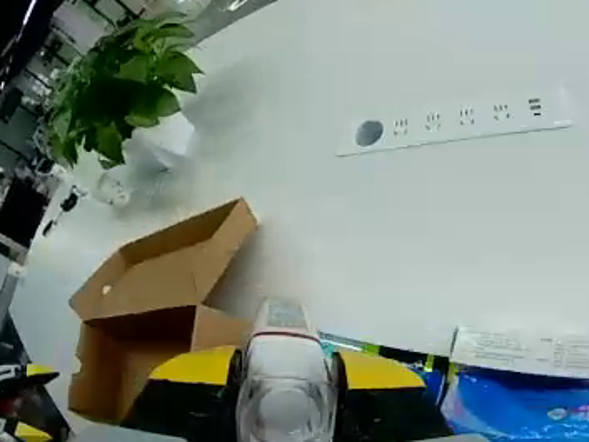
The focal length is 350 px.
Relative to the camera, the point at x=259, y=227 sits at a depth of 47 cm.
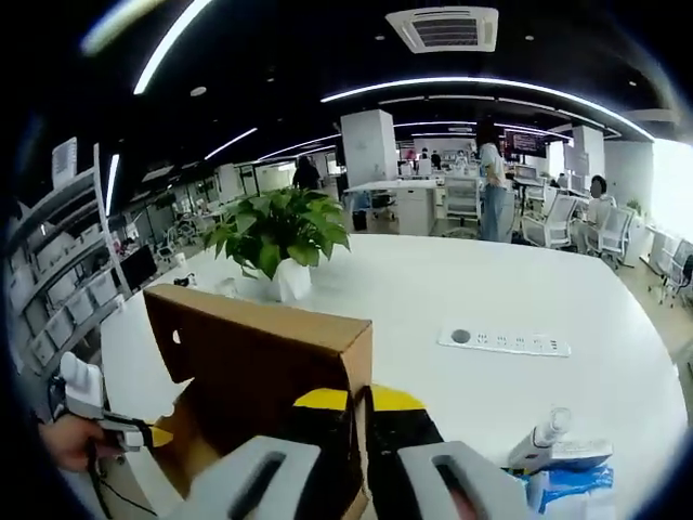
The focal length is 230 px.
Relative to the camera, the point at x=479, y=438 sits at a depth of 23 cm.
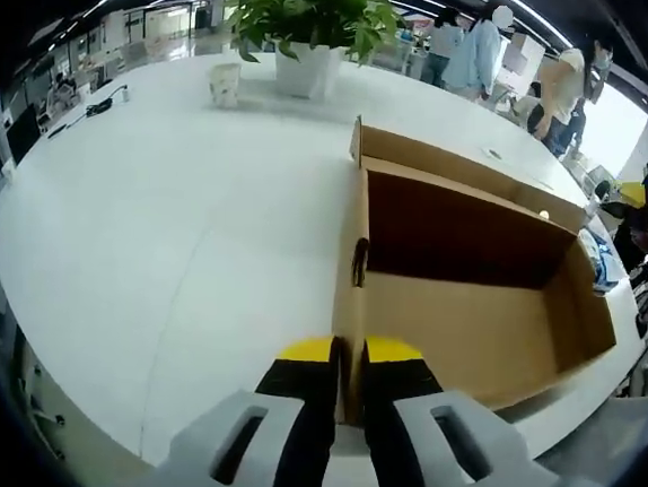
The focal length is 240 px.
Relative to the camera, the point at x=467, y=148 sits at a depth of 42 cm.
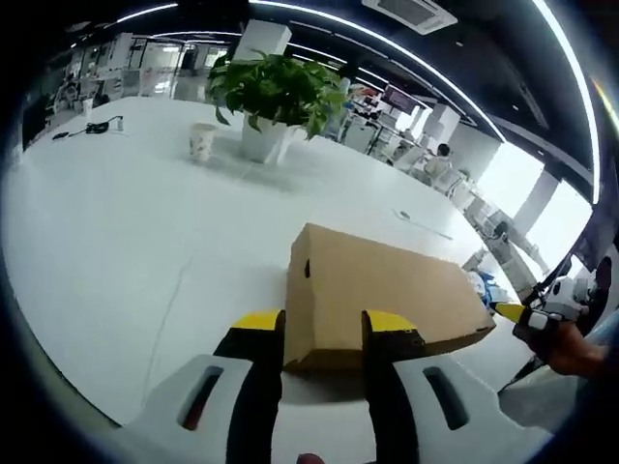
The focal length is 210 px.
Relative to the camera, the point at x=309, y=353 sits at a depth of 14 cm.
